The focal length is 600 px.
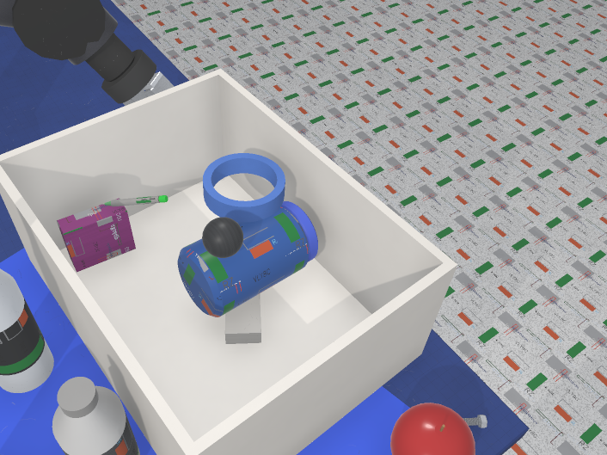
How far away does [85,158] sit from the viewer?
701 millimetres

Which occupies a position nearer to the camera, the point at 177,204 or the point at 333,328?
the point at 333,328

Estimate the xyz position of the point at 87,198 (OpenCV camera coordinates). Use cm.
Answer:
(-27.0, -3.6, 74.1)

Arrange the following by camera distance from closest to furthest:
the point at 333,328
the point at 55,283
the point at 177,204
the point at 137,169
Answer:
the point at 55,283 < the point at 333,328 < the point at 137,169 < the point at 177,204

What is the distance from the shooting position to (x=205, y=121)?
0.79 meters

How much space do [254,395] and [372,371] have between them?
0.14 m

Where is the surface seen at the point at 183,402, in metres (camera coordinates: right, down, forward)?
(-0.128, 0.188, 0.640)

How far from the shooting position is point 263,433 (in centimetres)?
50.5

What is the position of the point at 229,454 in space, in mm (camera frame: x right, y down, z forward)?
(-59, 183, 484)

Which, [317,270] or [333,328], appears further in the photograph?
[317,270]

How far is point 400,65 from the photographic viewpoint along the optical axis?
2619mm

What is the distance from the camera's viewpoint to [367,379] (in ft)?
2.02

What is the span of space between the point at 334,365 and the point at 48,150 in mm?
399

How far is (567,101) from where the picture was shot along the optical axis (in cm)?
251.5

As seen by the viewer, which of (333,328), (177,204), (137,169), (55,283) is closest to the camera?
(55,283)

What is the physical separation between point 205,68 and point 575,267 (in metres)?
1.64

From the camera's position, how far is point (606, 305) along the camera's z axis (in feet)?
5.96

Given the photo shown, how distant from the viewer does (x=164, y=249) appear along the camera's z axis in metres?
0.78

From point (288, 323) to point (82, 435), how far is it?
279mm

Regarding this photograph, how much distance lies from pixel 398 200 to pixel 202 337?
145.7cm

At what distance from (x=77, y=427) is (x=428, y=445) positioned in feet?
1.02

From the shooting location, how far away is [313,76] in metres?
2.53

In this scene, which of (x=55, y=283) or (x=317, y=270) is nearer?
(x=55, y=283)
